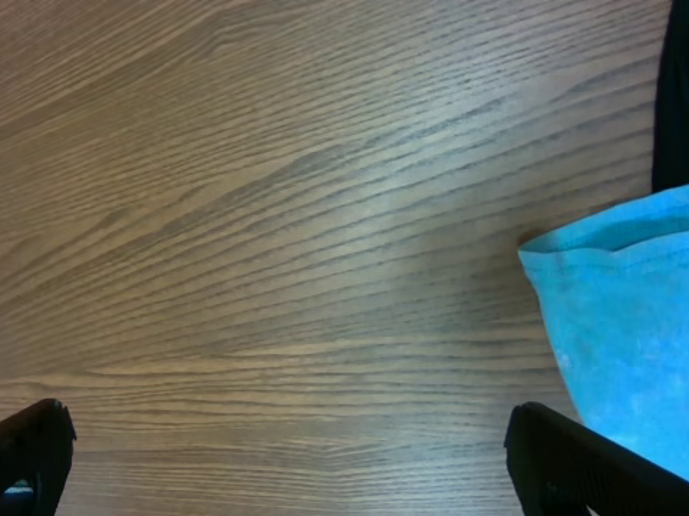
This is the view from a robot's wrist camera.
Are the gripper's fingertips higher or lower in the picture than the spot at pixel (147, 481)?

In the picture, the gripper's fingertips appear higher than the spot at pixel (147, 481).

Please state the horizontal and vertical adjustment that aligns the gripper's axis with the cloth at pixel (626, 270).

Shift 16.5 centimeters right and 2.9 centimeters down.

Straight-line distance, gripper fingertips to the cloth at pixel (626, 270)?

21.3 centimeters away.

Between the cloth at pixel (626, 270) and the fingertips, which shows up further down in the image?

The fingertips are further down in the image.

